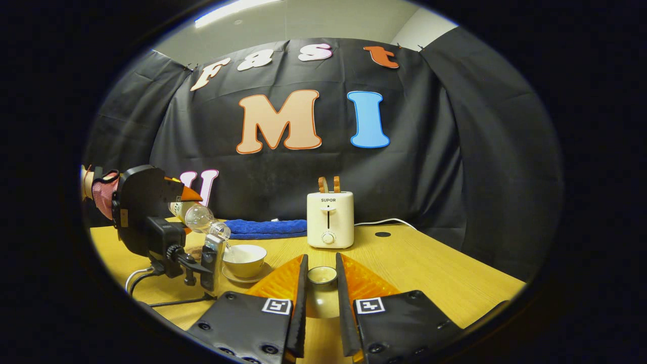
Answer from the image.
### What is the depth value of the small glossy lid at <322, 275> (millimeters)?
Looks like 118 millimeters.

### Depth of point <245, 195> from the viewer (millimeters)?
Maybe 718 millimeters.

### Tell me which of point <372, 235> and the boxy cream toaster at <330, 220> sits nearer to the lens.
That would be the boxy cream toaster at <330, 220>.

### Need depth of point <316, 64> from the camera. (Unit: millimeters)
Looks like 665 millimeters.

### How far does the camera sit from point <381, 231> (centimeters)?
Its depth is about 55.0 centimeters.

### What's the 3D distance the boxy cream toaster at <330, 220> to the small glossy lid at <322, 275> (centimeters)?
approx 29.2 centimeters

